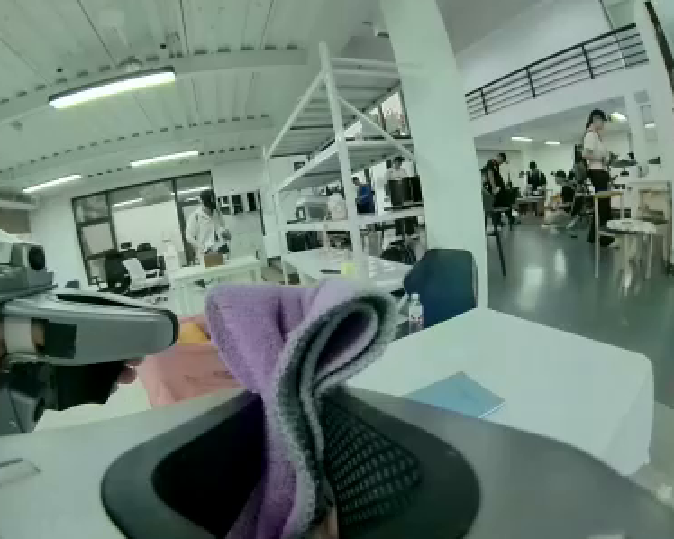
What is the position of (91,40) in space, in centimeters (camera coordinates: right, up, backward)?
(-197.2, 191.8, -125.1)

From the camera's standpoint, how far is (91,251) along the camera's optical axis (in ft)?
12.860

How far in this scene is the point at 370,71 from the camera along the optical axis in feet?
4.426

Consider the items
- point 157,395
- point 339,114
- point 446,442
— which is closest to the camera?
point 446,442

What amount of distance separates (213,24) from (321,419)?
287.4 centimetres

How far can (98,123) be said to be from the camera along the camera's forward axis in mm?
2576

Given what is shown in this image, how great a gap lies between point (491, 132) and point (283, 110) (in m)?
4.642

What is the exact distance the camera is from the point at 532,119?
452.1 centimetres

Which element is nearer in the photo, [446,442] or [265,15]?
[446,442]

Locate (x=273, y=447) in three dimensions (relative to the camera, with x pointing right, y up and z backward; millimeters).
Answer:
(-23, -71, -96)

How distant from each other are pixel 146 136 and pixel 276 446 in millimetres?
5023

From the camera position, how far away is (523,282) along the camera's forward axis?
7.637ft

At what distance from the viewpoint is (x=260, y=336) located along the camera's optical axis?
96 millimetres

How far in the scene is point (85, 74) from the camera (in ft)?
5.298

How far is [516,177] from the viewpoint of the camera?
16.489 ft

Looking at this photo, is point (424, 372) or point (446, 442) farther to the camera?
point (424, 372)

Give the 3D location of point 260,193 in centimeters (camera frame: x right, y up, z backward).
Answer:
(-146.0, 146.9, -498.1)

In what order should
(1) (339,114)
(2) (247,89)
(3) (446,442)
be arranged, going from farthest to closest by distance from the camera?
(2) (247,89) > (1) (339,114) > (3) (446,442)

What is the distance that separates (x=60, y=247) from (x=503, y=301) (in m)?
6.825

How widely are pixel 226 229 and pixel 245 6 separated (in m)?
2.166

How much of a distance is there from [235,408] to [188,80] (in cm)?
362.6

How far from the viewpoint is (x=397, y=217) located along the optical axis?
1.485 meters

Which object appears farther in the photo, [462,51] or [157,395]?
[462,51]
